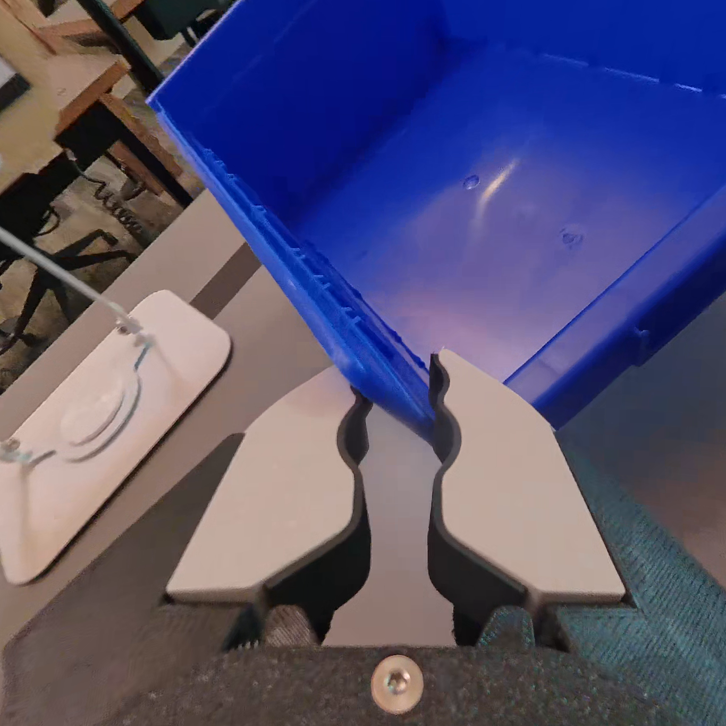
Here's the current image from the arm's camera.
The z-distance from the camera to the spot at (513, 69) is 0.270 m.
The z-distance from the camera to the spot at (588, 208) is 0.199 m.
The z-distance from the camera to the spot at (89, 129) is 1.387 m.
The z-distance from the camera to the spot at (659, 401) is 0.185 m.
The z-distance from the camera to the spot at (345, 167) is 0.332 m.
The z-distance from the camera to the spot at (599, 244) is 0.187 m.
